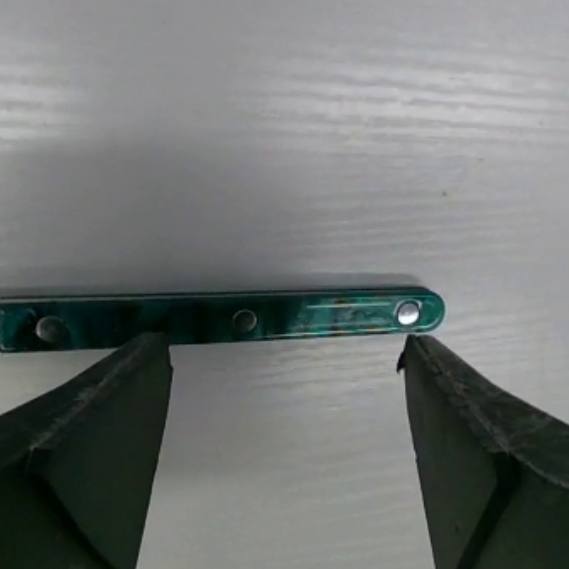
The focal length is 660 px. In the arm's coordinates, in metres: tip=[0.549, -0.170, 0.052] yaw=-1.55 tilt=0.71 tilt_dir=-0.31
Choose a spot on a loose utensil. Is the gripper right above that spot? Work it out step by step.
Loose utensil: pixel (215, 318)
Spot straight below the gripper: (265, 316)
Offset right in the image ≈ -0.013 m
Offset up in the image ≈ 0.001 m
Image right, in the arm's axes = (cos(yaw), sin(yaw)) = (cos(-1.55), sin(-1.55)) = (0.021, -1.000)
Image up, in the arm's axes = (-sin(yaw), cos(yaw)) = (1.000, 0.021)
Move = offset right * image right + offset up * image up = -0.013 * (0.021, -1.000) + 0.001 * (1.000, 0.021) = (0.001, 0.013) m
Goal = tip + move = (0.549, -0.170) + (0.001, 0.013) = (0.550, -0.157) m
Distance to move = sqrt(0.001^2 + 0.013^2) = 0.013 m
Lined up (within 0.02 m)? 0.013 < 0.02, so yes
